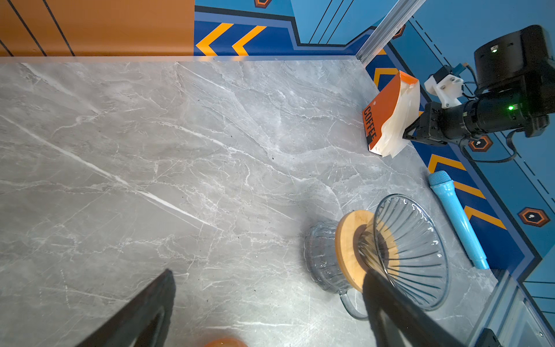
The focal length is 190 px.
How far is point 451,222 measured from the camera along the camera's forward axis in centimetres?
51.3

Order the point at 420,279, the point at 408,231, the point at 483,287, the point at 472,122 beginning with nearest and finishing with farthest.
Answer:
the point at 420,279 < the point at 408,231 < the point at 472,122 < the point at 483,287

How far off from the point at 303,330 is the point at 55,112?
47.0cm

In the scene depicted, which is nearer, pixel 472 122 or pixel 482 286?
pixel 472 122

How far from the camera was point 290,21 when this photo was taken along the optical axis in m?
0.47

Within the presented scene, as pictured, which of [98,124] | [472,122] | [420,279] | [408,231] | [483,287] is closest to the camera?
[420,279]

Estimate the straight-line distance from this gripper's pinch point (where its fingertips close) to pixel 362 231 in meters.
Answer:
0.21

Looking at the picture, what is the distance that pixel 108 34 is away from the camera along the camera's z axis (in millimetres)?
335

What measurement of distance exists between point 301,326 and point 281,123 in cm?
34.6

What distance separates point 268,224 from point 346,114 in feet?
1.18

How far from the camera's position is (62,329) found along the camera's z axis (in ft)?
0.68

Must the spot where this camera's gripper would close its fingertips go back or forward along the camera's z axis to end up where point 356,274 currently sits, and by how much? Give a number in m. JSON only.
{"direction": "forward", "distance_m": 0.143}

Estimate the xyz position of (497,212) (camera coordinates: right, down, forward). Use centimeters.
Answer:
(61.2, 10.9, 52.5)

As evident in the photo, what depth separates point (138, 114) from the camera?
0.32 metres

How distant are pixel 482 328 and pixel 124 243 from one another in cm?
71.1

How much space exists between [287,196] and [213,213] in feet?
0.45

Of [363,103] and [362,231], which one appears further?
[363,103]

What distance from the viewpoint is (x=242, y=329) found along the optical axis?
0.27m

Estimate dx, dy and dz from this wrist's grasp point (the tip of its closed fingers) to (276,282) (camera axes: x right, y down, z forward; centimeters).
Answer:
(0.9, 11.4, 20.9)

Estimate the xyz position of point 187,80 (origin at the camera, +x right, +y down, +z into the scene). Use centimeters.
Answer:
(-16.3, -16.3, 38.1)

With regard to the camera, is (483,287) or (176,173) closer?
(176,173)

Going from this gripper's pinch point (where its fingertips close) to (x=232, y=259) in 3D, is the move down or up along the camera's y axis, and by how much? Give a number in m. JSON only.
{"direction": "down", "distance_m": 0.076}

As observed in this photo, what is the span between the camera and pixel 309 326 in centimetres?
29.8

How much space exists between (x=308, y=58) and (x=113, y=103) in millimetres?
479

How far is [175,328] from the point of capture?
241 millimetres

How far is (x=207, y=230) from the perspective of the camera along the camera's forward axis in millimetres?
295

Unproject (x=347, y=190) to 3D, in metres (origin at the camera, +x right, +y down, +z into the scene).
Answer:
(0.168, 0.044, 0.426)
